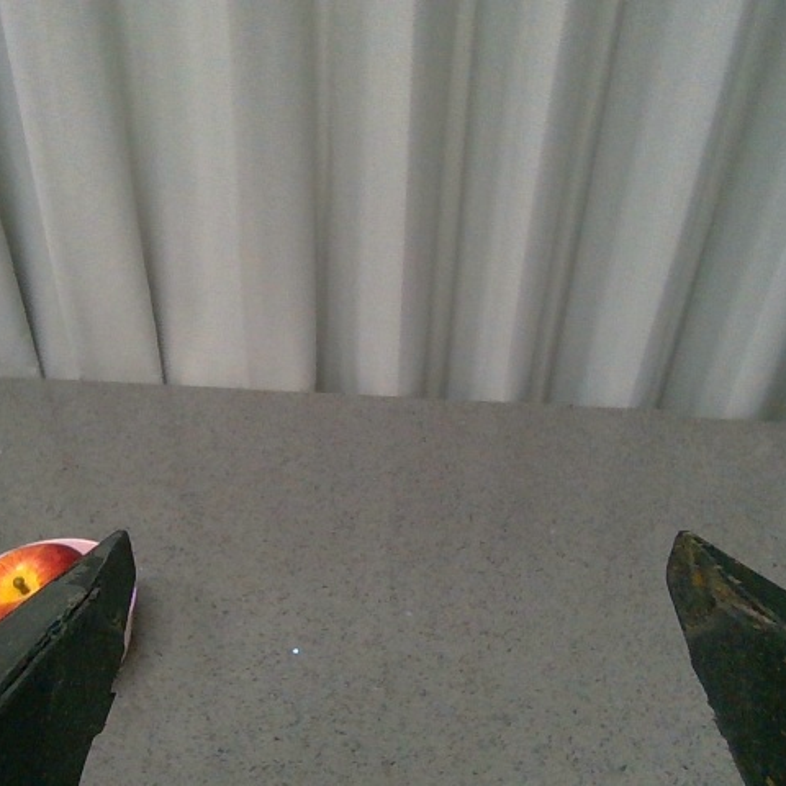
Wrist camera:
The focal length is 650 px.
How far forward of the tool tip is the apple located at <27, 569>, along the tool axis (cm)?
Approx. 21.2 centimeters.
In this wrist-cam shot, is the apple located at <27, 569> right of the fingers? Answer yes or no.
No.
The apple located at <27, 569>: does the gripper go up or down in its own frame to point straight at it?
Down.
